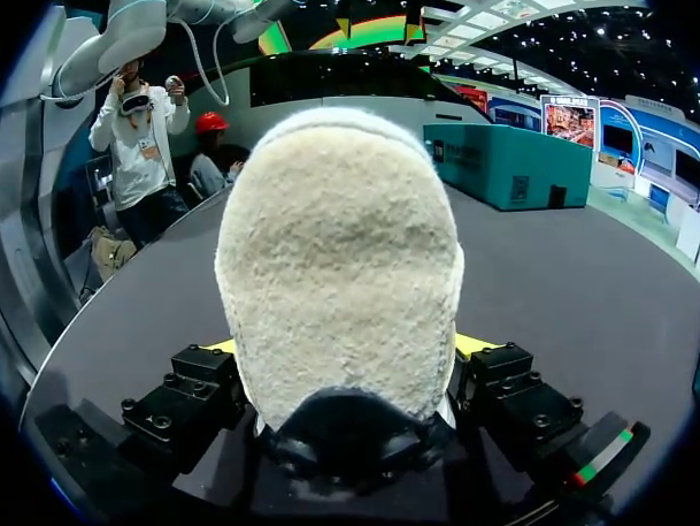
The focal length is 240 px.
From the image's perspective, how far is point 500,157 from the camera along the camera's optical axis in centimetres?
30.8

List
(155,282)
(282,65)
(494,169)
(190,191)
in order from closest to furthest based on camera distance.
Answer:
(155,282)
(494,169)
(190,191)
(282,65)

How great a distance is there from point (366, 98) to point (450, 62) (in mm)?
3489

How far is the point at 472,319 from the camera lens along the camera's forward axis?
0.502ft

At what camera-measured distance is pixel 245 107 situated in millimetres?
1964

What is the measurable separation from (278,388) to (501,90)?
20.757 feet

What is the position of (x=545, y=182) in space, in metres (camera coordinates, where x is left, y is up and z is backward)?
(-0.345, 0.135, -0.310)

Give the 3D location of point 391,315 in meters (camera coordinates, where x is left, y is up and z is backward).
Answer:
(-0.010, -0.013, -0.056)

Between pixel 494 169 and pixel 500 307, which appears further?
pixel 494 169

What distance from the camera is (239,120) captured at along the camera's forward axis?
2010 millimetres

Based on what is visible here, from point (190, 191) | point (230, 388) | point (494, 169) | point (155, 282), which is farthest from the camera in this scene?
point (190, 191)

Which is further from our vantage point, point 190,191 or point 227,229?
point 190,191

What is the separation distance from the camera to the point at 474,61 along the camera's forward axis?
3474mm

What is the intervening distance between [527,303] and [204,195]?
5.939ft

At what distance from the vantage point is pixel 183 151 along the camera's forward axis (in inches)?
80.46

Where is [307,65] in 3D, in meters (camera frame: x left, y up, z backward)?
(0.448, 2.013, -1.868)

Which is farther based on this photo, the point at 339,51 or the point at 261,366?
the point at 339,51

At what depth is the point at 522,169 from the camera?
299mm

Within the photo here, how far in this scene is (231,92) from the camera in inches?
73.72

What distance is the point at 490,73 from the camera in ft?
11.74

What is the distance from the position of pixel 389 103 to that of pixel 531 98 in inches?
188.35

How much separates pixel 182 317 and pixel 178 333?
0.02m

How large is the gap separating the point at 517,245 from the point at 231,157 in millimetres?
2574
